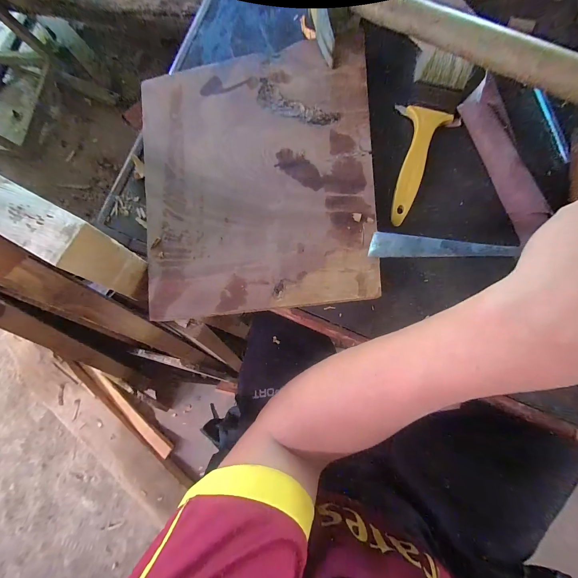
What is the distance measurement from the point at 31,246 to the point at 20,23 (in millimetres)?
1783

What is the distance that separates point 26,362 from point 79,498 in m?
0.516

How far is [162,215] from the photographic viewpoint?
0.919 ft

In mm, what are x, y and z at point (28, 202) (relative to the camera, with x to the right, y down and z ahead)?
(-190, -63, 204)

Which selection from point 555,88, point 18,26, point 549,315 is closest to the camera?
point 549,315

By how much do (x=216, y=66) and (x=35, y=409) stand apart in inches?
51.02

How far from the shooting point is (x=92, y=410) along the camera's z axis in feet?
3.171

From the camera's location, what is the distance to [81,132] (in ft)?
4.030

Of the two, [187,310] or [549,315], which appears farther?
[187,310]

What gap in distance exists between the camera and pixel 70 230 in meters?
0.195

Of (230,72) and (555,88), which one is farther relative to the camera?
(230,72)

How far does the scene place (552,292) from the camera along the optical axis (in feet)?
0.420

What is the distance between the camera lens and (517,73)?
0.240 metres

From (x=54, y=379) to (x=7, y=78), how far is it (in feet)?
4.805

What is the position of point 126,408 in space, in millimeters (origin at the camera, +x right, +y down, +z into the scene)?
(-534, 393, 920)

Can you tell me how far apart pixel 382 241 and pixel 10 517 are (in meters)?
1.565

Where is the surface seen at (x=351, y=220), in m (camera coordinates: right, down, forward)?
(0.057, -0.062, 0.255)

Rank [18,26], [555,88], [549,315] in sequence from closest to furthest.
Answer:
[549,315] < [555,88] < [18,26]

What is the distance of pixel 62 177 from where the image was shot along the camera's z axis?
1.204 meters

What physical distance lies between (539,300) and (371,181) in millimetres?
169

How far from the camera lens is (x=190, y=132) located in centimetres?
28.4

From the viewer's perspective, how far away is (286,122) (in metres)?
0.277

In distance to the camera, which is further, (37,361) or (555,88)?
(37,361)
